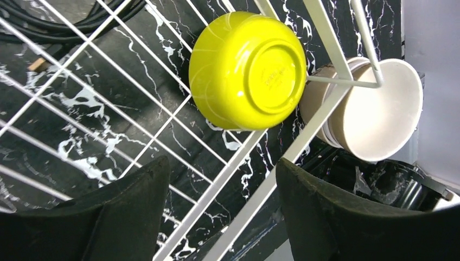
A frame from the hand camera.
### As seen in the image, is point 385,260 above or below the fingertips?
Below.

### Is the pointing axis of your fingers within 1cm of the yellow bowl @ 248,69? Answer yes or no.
No.

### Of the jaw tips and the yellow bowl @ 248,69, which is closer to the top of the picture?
The yellow bowl @ 248,69.

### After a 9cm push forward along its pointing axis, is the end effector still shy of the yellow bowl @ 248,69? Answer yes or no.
No.

